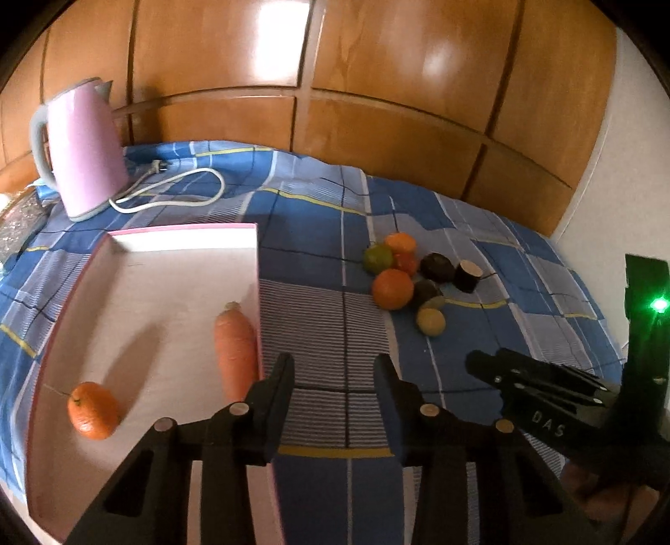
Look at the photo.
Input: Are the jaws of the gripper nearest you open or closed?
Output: The jaws are open.
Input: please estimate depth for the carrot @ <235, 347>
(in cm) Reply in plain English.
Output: Approximately 15.4 cm.
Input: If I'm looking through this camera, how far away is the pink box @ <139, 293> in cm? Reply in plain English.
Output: Somewhere near 19.3 cm.
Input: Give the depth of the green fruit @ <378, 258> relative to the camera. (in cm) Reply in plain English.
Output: 26.3 cm, roughly.
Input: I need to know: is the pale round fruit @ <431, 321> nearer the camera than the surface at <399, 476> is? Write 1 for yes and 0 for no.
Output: 0
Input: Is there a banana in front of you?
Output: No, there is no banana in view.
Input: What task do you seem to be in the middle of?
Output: Fruits and vegetables seem to be getting sorted between the box and the pile on the cloth.
